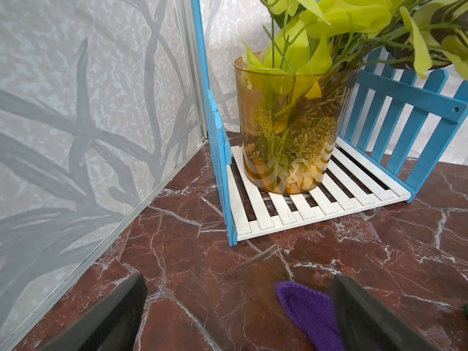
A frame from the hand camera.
- Find the depth of the cloth at <307, 310>. [inches]
- The cloth at <307, 310> sits about 7.7 inches away.
- sideways + vertical offset from gripper axis to the cloth at <307, 310>
[inches]
- 2.8 inches right and 4.5 inches down.
